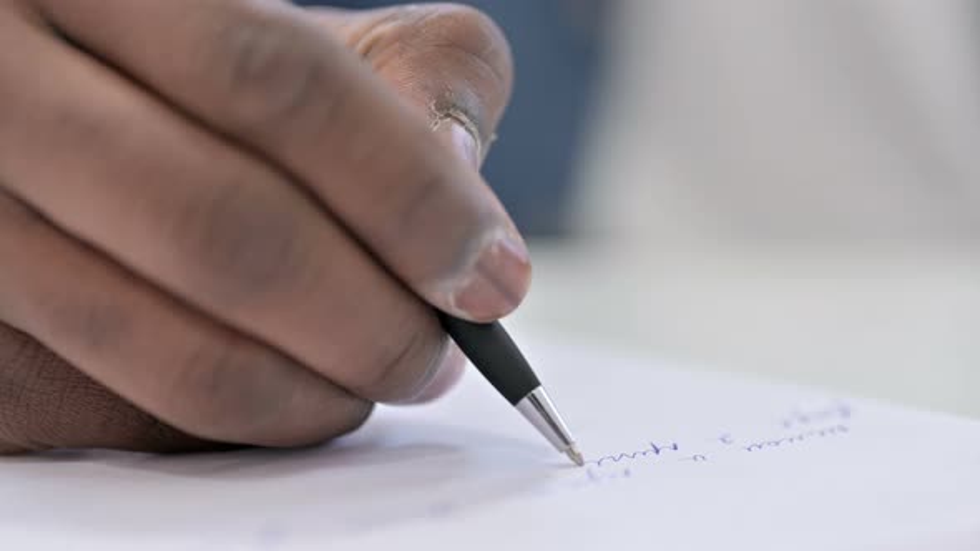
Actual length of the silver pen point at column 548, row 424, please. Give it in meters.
0.015 metres.

